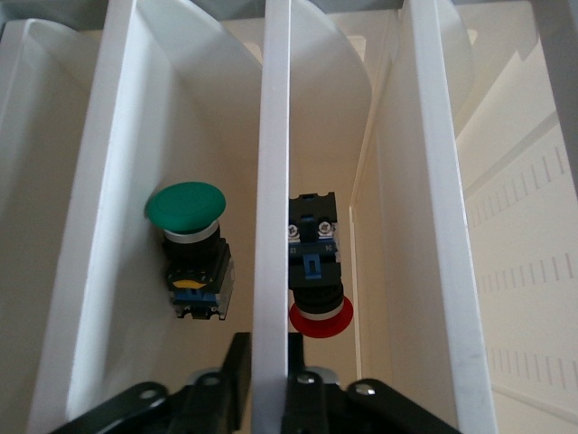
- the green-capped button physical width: 3.7 centimeters.
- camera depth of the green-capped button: 17.0 centimeters.
